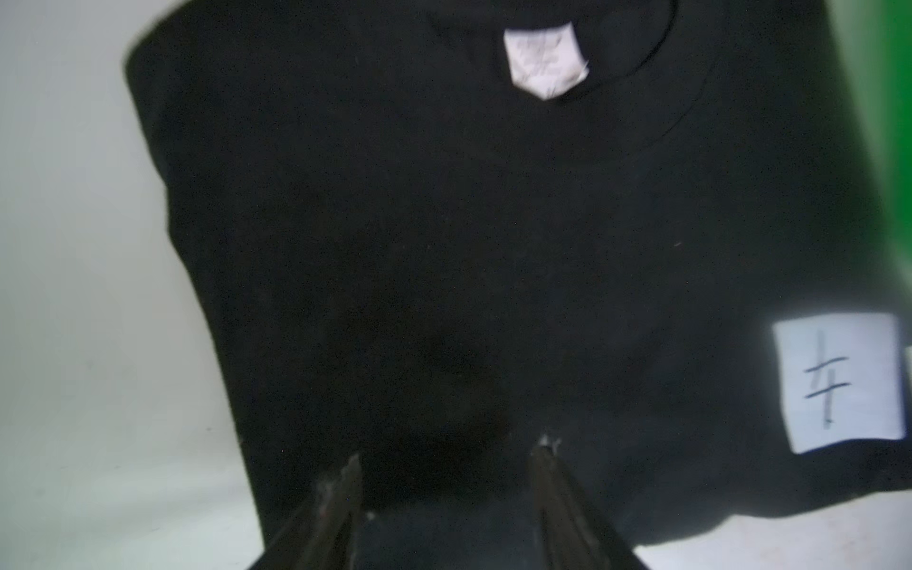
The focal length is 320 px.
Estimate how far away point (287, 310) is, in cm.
10.7
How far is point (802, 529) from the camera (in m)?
0.132
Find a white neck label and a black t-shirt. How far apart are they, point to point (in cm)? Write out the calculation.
White neck label: pixel (549, 70), depth ≈ 13.1 cm
Black t-shirt: pixel (479, 268), depth ≈ 11.5 cm
Offset in the image plane ≈ 8.2 cm
Depth offset = 13.1 − 11.5 = 1.6 cm
Straight-line distance = √(offset in the image plane² + depth offset²) = √(8.2² + 1.6²) = 8.4 cm
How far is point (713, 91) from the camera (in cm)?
13.7
